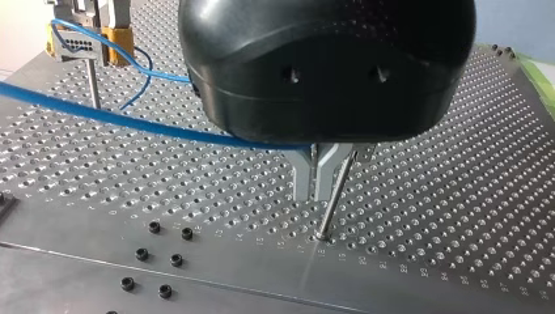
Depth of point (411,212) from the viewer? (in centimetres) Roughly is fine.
The estimated depth of point (411,212) from the camera is 44 cm.
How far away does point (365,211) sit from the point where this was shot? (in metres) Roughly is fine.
From where the picture was taken, point (365,211) is about 0.44 m away.
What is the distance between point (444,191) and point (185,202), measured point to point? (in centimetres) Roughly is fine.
Taking depth into account, point (444,191) and point (185,202) are 30 cm apart.
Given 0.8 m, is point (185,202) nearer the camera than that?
yep
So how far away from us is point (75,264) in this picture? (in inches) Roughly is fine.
The z-distance from the camera to point (75,264) is 13 in.
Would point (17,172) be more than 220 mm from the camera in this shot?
yep
